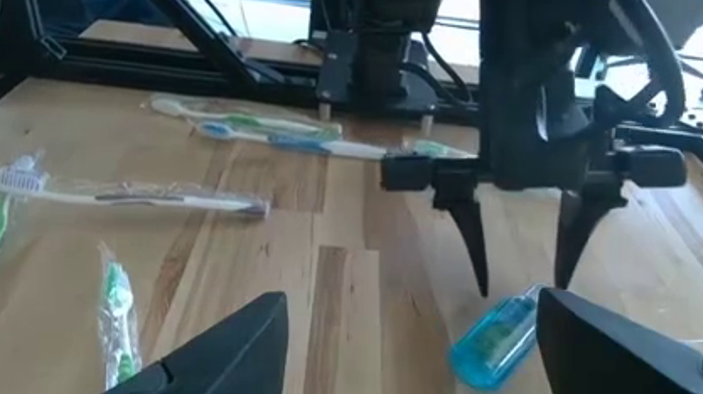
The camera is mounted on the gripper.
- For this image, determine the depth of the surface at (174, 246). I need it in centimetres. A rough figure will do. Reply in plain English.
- Measured from the camera, the surface at (174, 246) is 39 centimetres away.
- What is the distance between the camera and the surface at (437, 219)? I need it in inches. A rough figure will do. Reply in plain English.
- The distance from the camera to the surface at (437, 219) is 18 inches.
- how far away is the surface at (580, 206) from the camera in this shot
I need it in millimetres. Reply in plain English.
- The surface at (580, 206) is at a depth of 337 millimetres.
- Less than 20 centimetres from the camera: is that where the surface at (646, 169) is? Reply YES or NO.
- NO
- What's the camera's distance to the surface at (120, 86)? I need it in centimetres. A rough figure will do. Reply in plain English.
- In camera coordinates, the surface at (120, 86) has a depth of 57 centimetres.
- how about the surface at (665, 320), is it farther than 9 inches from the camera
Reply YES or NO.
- YES
